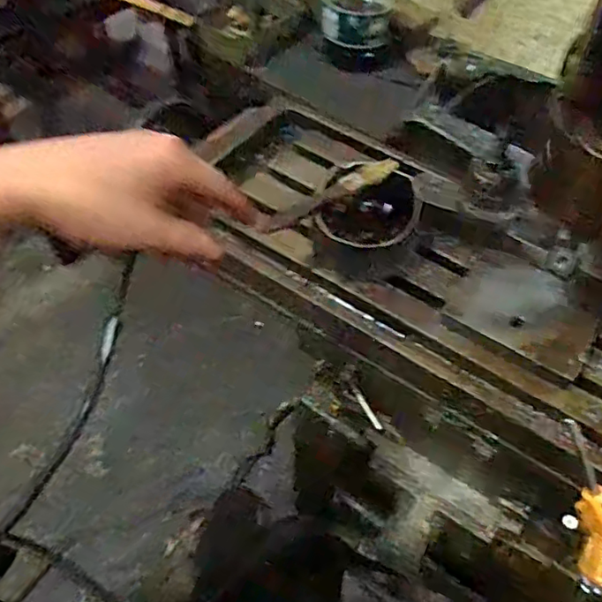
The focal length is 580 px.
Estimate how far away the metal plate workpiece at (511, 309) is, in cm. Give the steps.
Edges: (450, 286), (590, 348)
Physical size across the view ≈ 14.2 cm
Apparent size = √((590 − 450)² + (348 − 286)²) = 153 px
Distance = focal length × physical size / apparent size = 580 × 14.2 / 153 = 53.8 cm
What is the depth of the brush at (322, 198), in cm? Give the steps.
Edges: (257, 229), (397, 161)
Physical size across the view ≈ 15.3 cm
Apparent size = √((397 − 257)² + (229 − 161)²) = 156 px
Distance = focal length × physical size / apparent size = 580 × 15.3 / 156 = 56.9 cm
